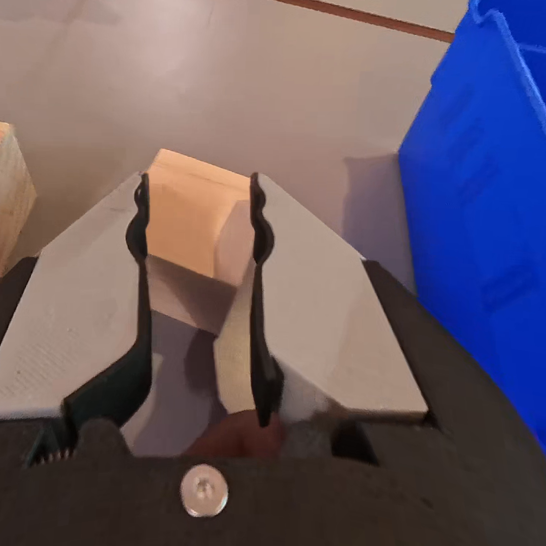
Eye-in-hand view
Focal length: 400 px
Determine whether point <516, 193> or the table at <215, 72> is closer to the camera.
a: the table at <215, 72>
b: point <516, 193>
b
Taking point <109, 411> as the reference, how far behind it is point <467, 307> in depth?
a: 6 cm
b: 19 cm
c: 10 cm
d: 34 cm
c
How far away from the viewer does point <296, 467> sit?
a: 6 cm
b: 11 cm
a
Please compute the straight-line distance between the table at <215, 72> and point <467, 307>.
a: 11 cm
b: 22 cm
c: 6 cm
b
